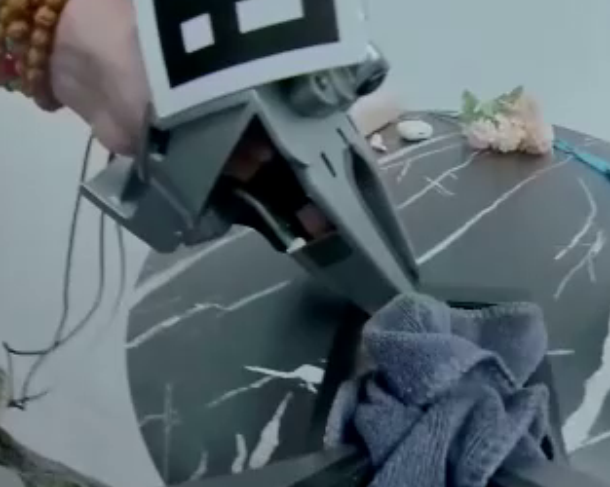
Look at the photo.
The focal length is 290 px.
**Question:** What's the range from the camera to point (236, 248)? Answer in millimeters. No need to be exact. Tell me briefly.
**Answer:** Close to 279 mm.

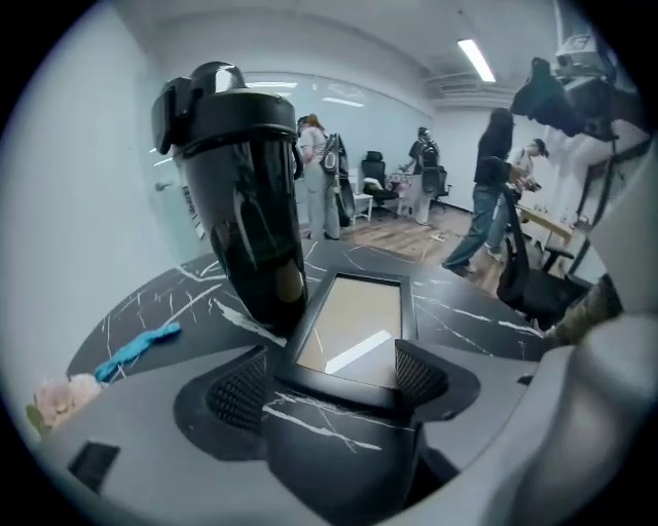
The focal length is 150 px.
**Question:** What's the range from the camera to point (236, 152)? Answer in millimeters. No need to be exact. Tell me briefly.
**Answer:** Close to 63 mm.

